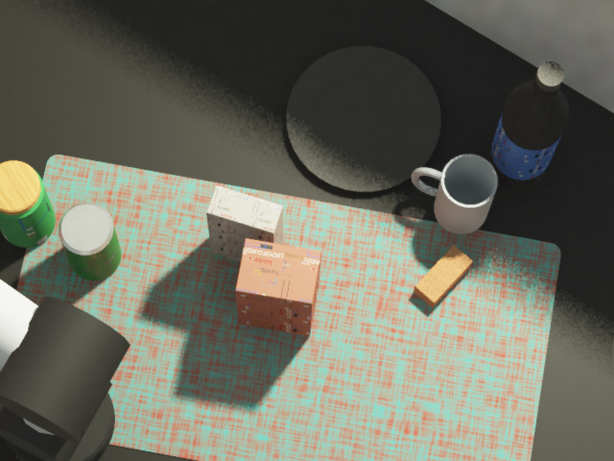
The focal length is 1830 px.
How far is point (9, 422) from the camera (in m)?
2.096
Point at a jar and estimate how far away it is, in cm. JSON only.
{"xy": [24, 206], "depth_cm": 216.6}
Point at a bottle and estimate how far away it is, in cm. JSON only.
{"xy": [530, 129], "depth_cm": 214.7}
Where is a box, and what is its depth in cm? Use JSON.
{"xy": [442, 276], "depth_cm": 227.5}
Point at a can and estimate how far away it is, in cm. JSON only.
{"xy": [90, 241], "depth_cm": 218.0}
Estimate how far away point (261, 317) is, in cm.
222.5
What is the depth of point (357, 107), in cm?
236.2
